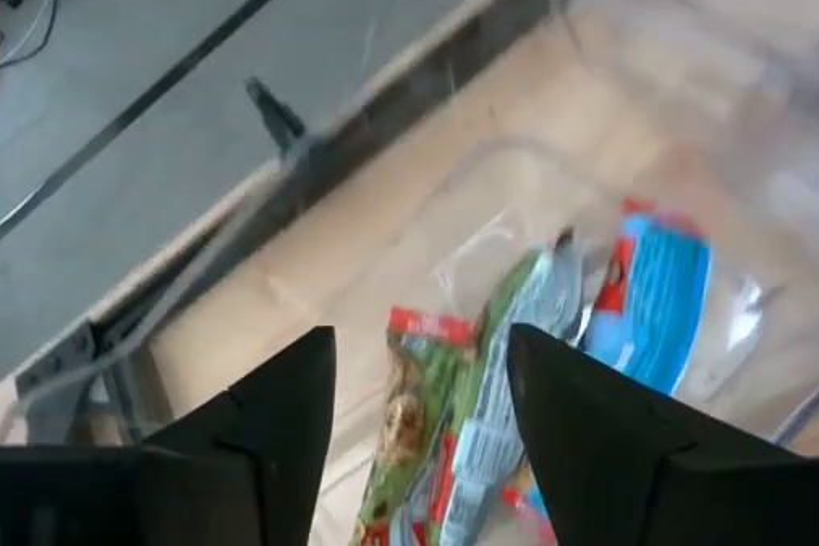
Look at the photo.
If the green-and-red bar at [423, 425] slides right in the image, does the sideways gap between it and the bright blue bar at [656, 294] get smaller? Yes
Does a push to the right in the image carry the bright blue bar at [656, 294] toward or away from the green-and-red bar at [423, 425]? Away from
